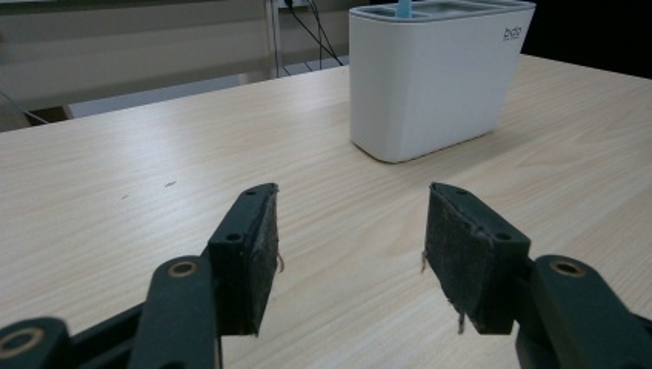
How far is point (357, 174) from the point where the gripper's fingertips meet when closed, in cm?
16.3

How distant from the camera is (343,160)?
29.3 centimetres

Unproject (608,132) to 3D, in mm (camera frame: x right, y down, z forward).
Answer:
(295, -54, 347)

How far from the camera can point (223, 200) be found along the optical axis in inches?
9.60

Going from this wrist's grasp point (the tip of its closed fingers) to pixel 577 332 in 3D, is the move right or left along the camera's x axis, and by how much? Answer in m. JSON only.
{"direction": "right", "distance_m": 0.028}

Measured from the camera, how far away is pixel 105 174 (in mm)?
272

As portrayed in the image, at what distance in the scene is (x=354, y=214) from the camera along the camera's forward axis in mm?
232

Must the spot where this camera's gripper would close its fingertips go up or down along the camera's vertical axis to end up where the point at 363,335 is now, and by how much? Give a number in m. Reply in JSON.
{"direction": "down", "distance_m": 0.064}

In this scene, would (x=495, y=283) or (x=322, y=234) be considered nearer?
(x=495, y=283)

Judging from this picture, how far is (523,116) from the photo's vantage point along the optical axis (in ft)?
1.26

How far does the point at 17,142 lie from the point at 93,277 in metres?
0.23

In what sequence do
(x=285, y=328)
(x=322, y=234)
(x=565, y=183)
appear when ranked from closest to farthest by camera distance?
1. (x=285, y=328)
2. (x=322, y=234)
3. (x=565, y=183)

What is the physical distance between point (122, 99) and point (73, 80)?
0.590 feet

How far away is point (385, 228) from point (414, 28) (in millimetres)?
132

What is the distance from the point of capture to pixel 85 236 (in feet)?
0.69

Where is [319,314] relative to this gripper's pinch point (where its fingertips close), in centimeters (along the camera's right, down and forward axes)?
(-1.3, 5.7, 5.3)

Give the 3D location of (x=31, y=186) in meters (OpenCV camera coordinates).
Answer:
(-0.228, 0.001, 0.256)

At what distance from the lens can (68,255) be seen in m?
0.20

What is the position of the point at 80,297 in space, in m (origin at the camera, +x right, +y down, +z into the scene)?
(-0.128, 0.059, 0.173)

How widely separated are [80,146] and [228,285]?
321 mm

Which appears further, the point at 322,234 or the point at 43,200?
the point at 43,200

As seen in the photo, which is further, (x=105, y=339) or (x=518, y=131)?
(x=518, y=131)

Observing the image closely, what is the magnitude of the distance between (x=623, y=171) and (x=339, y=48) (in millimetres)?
1616

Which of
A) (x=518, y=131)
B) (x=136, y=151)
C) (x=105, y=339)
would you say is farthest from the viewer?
(x=518, y=131)

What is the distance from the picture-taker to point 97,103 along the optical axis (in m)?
1.35

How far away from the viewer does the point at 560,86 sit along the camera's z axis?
46.9cm

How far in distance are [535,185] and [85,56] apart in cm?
154.1
